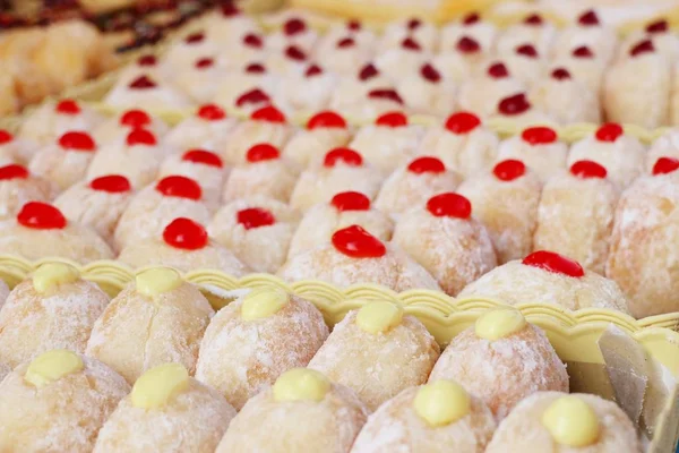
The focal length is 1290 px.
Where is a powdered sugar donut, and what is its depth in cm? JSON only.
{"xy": [549, 284], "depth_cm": 69.2}
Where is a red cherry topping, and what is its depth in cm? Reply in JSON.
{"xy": [553, 263], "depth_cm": 70.0}
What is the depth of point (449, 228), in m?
0.755
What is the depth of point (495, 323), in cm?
61.6
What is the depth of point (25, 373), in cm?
60.7
